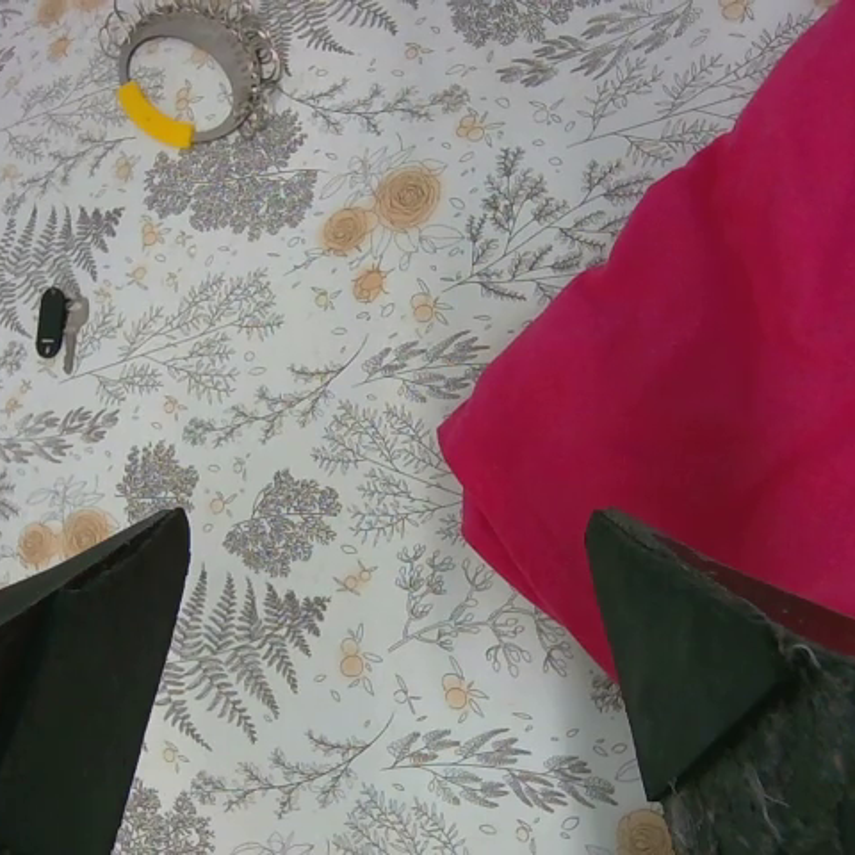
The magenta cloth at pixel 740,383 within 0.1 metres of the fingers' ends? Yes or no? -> no
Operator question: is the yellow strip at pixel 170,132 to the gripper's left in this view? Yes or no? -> yes
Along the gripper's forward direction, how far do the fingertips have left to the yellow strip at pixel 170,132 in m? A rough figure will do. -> about 0.37 metres
